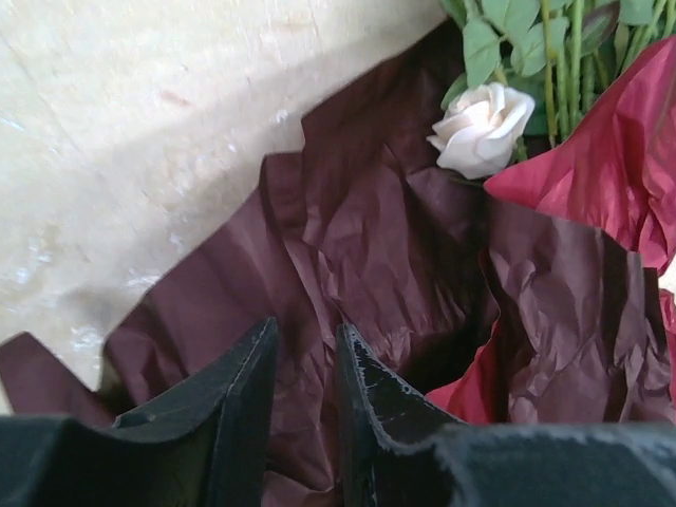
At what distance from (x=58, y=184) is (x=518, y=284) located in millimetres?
214

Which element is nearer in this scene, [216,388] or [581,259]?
[216,388]

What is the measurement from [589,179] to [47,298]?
0.265 m

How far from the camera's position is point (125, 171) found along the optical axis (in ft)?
0.711

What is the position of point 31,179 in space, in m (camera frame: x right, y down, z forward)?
(-0.142, -0.035, 0.207)

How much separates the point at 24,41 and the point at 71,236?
9.0cm

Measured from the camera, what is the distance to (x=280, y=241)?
0.714 feet

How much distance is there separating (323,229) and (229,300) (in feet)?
0.186

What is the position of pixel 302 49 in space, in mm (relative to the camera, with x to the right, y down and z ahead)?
(-18, -105, 233)

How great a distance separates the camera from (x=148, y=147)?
21.8 centimetres

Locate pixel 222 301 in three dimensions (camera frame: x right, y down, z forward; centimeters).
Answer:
(-5.5, 2.3, 21.4)

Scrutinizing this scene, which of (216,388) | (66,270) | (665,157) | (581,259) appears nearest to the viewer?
(216,388)

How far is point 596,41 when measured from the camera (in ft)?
0.777

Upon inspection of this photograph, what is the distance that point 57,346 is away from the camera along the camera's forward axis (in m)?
0.214

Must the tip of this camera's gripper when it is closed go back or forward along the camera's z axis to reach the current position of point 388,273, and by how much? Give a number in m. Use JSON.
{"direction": "forward", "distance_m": 0.089}

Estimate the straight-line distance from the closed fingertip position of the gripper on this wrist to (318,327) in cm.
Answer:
7.5

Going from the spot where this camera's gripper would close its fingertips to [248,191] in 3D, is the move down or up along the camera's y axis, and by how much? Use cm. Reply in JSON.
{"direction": "up", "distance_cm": 5.6}

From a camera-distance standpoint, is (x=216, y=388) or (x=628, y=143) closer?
(x=216, y=388)

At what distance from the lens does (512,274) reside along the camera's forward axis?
0.198 meters

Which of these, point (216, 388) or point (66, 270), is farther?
point (66, 270)

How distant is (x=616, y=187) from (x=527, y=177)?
62mm

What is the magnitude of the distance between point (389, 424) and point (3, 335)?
0.215 metres

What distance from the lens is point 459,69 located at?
248 mm

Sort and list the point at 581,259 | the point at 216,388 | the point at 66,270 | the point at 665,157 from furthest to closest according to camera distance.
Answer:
the point at 665,157 > the point at 66,270 > the point at 581,259 > the point at 216,388

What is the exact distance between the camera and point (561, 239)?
185 millimetres

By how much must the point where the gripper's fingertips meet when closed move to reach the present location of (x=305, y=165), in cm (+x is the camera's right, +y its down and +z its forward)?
(-0.6, -6.8, 7.5)

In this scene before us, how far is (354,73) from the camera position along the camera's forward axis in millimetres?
240
